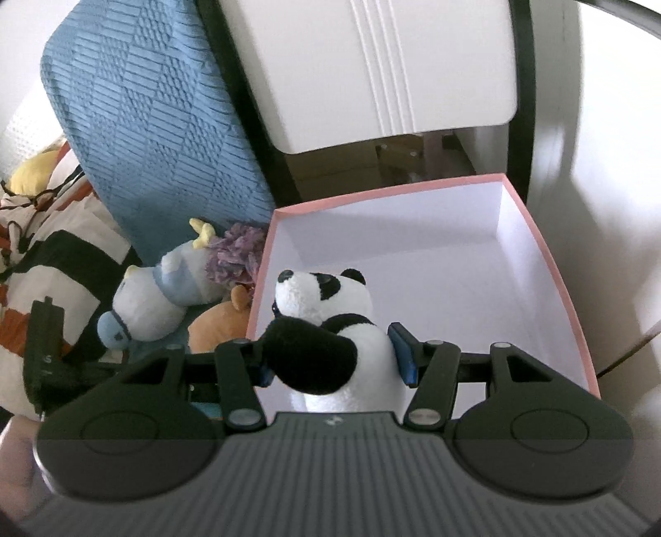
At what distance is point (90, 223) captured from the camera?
0.447 meters

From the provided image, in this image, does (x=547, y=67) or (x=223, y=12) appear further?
(x=547, y=67)

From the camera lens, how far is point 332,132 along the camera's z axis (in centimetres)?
32.1

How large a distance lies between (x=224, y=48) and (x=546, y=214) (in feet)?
1.747

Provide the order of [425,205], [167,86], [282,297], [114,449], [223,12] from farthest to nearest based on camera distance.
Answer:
[425,205] > [167,86] > [223,12] > [282,297] > [114,449]

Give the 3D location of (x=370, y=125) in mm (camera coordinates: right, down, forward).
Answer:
(40, -149, 312)

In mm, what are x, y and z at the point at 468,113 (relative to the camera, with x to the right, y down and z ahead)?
(151, -166, 290)

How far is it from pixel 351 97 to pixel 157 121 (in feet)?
0.830

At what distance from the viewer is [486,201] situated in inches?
14.33

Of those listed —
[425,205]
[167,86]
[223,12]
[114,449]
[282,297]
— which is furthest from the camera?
[425,205]

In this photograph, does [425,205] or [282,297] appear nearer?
[282,297]

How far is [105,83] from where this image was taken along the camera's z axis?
266mm

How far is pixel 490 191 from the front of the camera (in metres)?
0.349

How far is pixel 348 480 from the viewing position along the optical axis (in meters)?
0.039

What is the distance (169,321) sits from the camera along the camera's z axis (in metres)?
0.397

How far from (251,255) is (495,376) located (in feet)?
1.056

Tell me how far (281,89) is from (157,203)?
270mm

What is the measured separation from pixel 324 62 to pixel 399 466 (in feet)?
1.069

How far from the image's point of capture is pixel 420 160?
0.962m

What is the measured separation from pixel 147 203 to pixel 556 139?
0.637m

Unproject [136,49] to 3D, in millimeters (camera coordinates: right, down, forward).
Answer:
(-245, -260, 243)

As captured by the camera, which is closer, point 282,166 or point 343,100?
point 343,100

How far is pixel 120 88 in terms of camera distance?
276 mm
